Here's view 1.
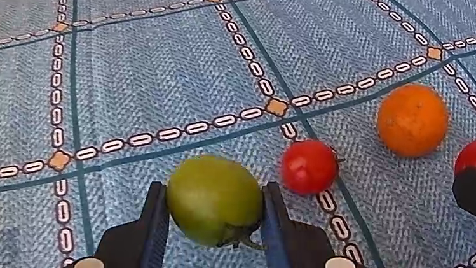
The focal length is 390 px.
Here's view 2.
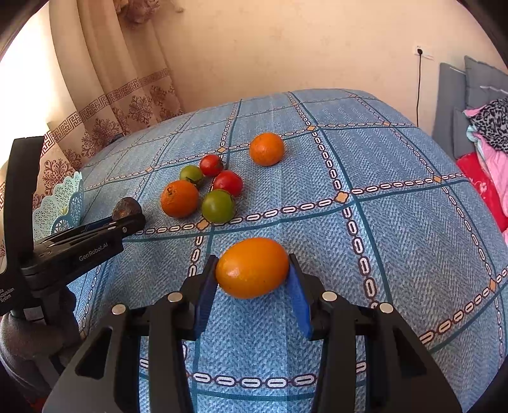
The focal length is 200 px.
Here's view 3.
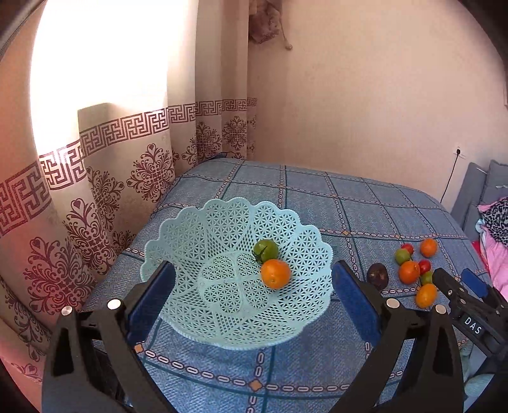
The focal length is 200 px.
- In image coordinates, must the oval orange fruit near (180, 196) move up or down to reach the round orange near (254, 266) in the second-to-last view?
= down
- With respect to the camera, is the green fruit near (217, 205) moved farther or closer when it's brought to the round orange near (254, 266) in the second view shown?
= closer
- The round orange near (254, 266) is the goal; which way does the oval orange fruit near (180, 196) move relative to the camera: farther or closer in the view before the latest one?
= closer
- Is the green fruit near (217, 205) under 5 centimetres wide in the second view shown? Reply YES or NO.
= YES
